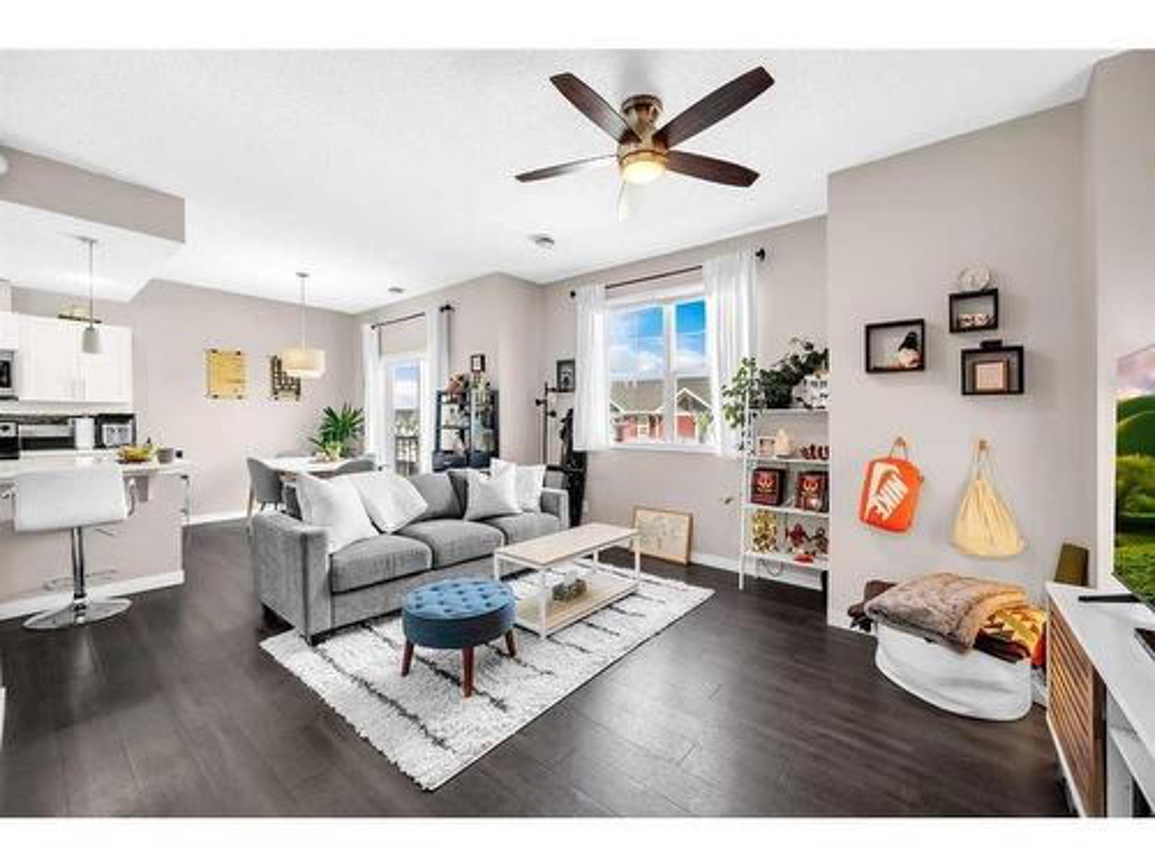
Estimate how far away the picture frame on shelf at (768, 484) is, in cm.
356.8
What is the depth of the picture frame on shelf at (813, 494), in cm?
335.4
